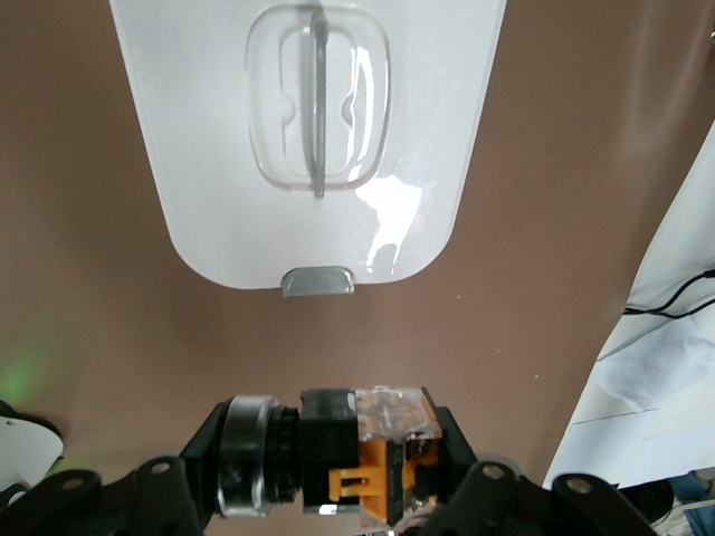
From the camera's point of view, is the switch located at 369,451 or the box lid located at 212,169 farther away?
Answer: That's the box lid.
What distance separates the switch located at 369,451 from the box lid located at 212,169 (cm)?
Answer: ~25.4cm
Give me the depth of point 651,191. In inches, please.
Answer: Roughly 22.5in from the viewpoint.
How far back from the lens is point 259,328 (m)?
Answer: It's 0.626m away.
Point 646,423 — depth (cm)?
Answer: The depth is 100.9cm.
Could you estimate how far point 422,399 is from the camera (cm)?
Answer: Point 422,399 sits about 13.9cm away.
